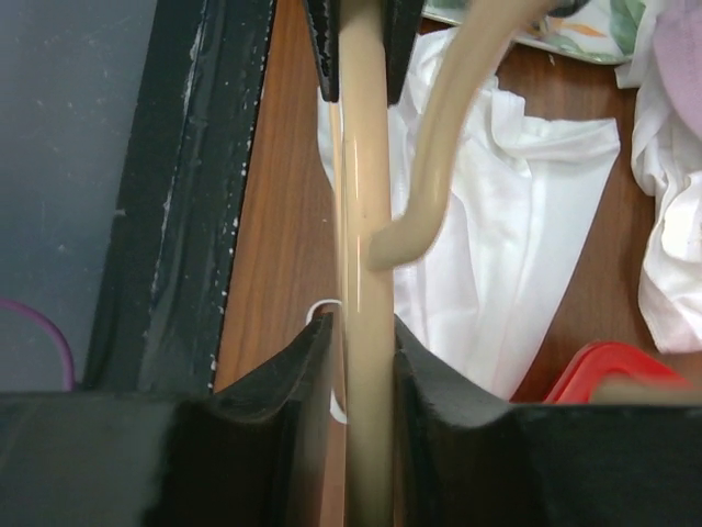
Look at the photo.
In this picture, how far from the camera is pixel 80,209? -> It's about 37.0 centimeters away.
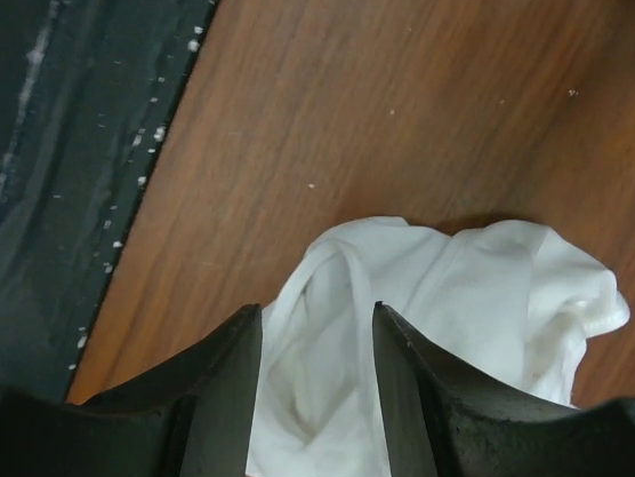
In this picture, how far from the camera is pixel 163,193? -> It's about 21.5 centimeters away.
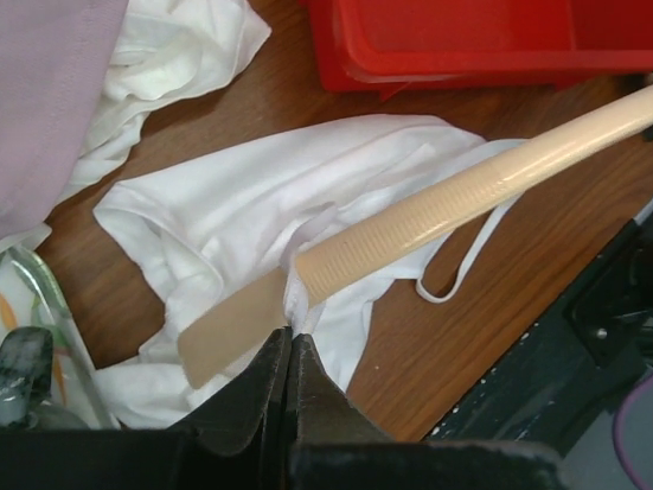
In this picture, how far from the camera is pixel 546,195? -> It's about 41.2 centimeters away.
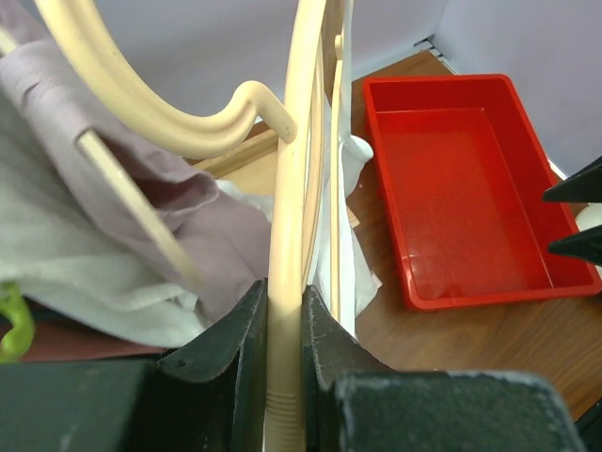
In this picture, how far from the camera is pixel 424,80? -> It's about 68.8 centimeters away.
